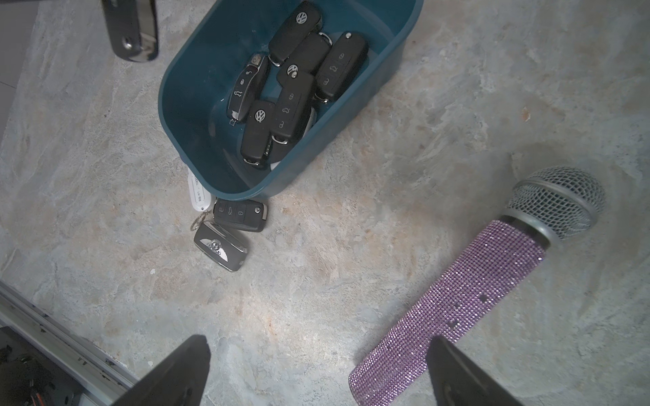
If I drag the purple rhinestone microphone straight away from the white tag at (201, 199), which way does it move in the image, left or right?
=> right
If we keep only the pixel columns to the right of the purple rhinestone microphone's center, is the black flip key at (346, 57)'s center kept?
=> no
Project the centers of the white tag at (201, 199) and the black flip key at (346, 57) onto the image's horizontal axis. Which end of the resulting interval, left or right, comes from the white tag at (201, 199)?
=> left
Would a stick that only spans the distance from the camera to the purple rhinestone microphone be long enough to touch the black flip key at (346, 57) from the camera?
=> no
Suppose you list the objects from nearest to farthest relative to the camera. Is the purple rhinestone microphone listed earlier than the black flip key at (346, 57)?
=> yes
